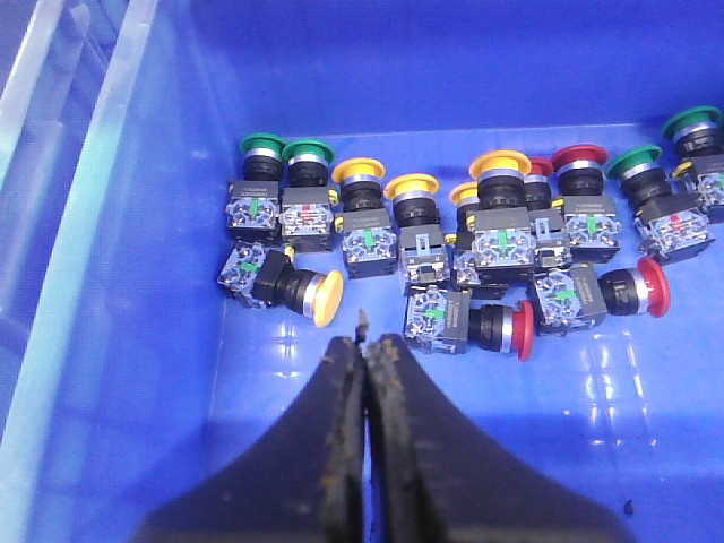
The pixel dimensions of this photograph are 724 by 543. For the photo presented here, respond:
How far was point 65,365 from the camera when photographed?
205 millimetres

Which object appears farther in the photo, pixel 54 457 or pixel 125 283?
pixel 125 283

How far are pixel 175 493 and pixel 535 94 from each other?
0.34 m

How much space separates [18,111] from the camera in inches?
10.31

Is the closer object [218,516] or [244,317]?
[218,516]

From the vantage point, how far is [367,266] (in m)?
0.37

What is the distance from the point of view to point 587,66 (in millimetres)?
374

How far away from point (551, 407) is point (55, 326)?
0.888ft

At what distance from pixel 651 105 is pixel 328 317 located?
0.28 metres

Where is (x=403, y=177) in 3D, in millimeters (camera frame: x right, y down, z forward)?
(27, -48, 372)

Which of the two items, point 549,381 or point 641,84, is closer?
point 549,381

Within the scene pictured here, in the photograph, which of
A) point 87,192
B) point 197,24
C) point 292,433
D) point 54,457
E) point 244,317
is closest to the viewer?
point 292,433

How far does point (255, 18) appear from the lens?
337 mm

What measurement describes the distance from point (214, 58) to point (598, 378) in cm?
31.1

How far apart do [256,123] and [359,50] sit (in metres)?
0.10

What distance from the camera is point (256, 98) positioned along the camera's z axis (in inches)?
15.41

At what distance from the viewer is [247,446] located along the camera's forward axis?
33.1 centimetres

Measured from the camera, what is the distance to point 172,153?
30.1 cm

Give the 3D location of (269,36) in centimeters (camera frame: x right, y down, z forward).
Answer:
(-5.8, -13.1, 34.8)

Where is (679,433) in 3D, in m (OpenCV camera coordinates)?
(0.184, 0.108, 0.328)

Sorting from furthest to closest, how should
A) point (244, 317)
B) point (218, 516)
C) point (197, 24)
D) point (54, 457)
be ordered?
point (244, 317) > point (197, 24) > point (54, 457) > point (218, 516)

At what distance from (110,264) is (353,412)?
0.18 meters

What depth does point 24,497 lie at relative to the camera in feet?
0.60
